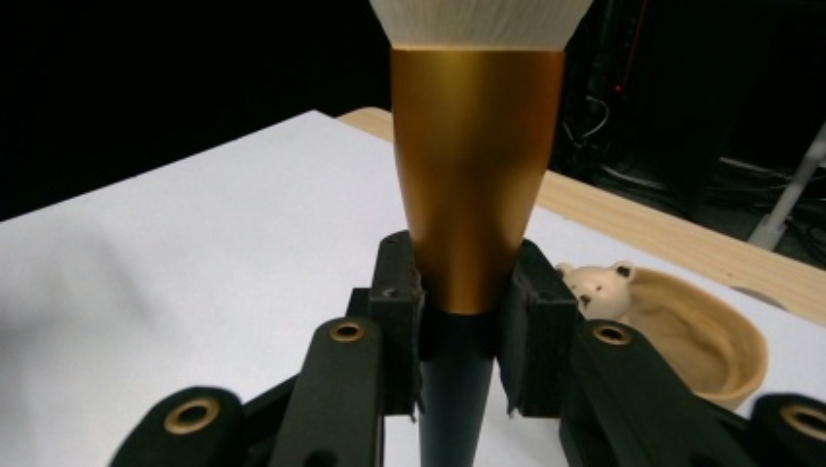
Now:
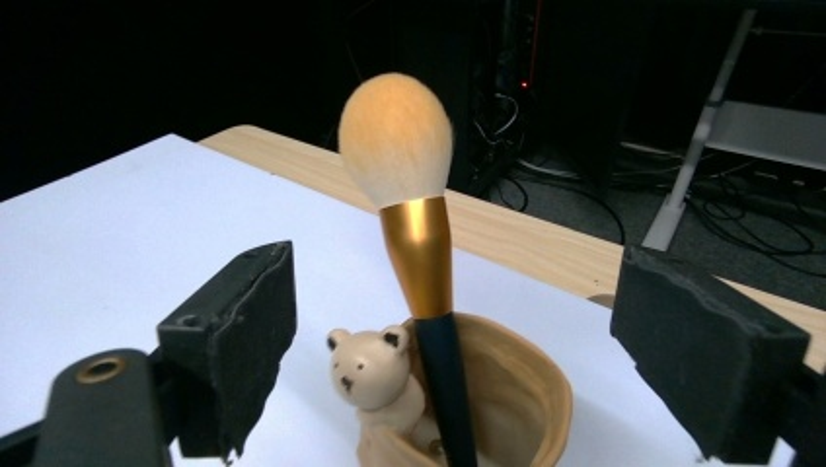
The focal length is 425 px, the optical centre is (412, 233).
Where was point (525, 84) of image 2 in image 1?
[618, 88]
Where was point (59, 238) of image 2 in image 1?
[238, 189]
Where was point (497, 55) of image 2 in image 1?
[593, 57]
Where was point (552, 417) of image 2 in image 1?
[740, 359]
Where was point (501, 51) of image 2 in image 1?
[597, 53]
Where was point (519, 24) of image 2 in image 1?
[619, 26]
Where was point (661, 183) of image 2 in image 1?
[759, 203]
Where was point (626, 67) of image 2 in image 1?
[738, 76]
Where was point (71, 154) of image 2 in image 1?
[212, 124]
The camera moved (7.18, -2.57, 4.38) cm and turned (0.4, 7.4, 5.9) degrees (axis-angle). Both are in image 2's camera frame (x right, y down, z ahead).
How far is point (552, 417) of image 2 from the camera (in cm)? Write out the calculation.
In image 1: (740, 359)
Lens distortion: small
Corrected for the turn = (740, 359) rotated by (-0.4, -7.4, -5.9) degrees = (670, 322)
Parallax in x = 670 - 552 = 118 px
Pixels from centre = 670 - 412 = 258 px
Depth = (focal length * move right - pixels from centre * move ahead) / parallax = (425 * 7.18 - 258 * 4.38) / 118 = (3051.5 - 1130.04) / 118 = 1921.46 / 118 = 16.3 cm
